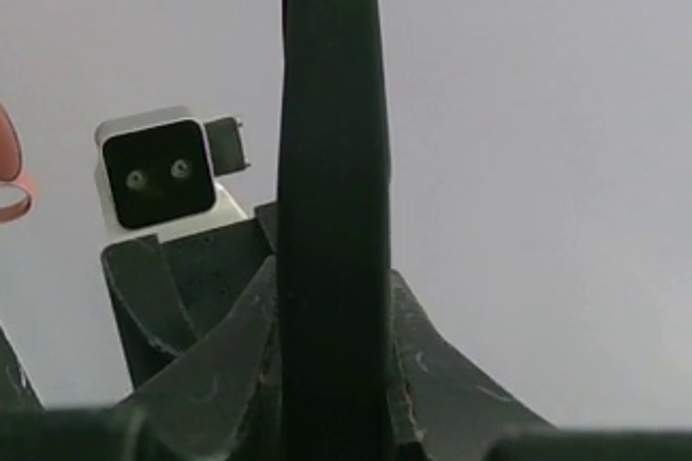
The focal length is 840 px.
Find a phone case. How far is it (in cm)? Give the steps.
Pixel: (329, 82)
Endpoints: (278, 302), (390, 301)
Size in pixels = sqrt((390 - 278)^2 + (302 - 301)^2) = 112 px
True size: about 1.2 cm
Distance from the camera = focal length * true size / size in pixels = 840 * 1.2 / 112 = 9.0 cm
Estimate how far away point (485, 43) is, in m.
0.79
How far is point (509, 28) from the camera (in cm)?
78.3
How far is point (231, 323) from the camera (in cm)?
10.9
